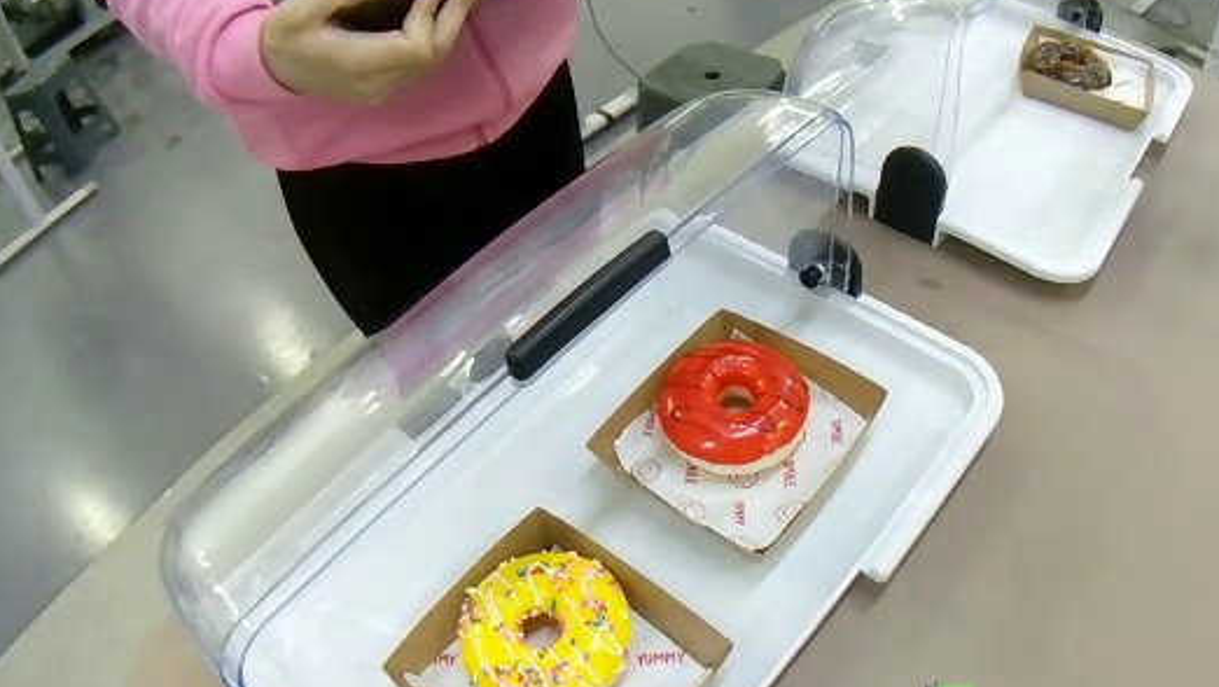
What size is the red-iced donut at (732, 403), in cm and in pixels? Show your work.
True span: about 9.1 cm
Opposite edges: (659, 407), (809, 407)
Apparent span = 809 - 659 = 150 px
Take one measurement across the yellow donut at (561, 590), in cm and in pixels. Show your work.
True span: about 9.1 cm
Opposite edges: (461, 652), (628, 619)
Apparent span = sqrt((628 - 461)^2 + (652 - 619)^2) = 170 px
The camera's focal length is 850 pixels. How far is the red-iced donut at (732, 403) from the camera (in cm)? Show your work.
Distance from the camera = focal length * true span / apparent span = 850 * 9.1 / 150 = 51.6 cm
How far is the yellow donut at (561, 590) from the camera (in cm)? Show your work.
Distance from the camera = focal length * true span / apparent span = 850 * 9.1 / 170 = 45.5 cm
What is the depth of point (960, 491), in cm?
50.7
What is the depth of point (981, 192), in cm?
65.9
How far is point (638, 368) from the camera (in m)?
0.572
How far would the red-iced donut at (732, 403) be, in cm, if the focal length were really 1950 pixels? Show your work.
Distance from the camera = focal length * true span / apparent span = 1950 * 9.1 / 150 = 118.3 cm
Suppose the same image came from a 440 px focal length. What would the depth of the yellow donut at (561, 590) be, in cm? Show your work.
Distance from the camera = focal length * true span / apparent span = 440 * 9.1 / 170 = 23.6 cm
